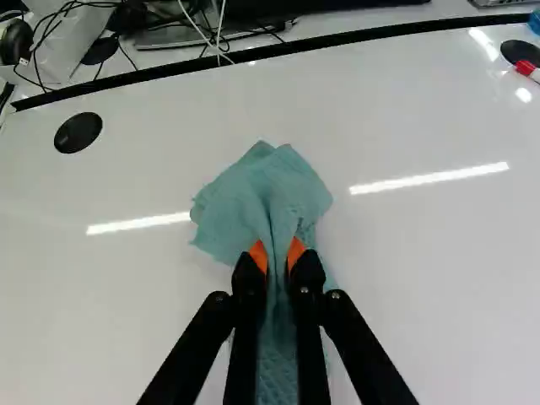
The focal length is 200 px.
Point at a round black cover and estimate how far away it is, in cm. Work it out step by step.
Location: (78, 132)
Edge pixels: (59, 151), (96, 114)
Apparent size = sqrt((96 - 59)^2 + (151 - 114)^2) = 52 px
Real size: about 8.9 cm
Distance = focal length * real size / apparent size = 200 * 8.9 / 52 = 34.2 cm
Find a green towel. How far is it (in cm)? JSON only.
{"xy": [262, 198], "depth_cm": 17.6}
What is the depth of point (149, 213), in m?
0.282
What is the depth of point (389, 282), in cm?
22.9
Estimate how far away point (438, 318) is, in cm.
21.3
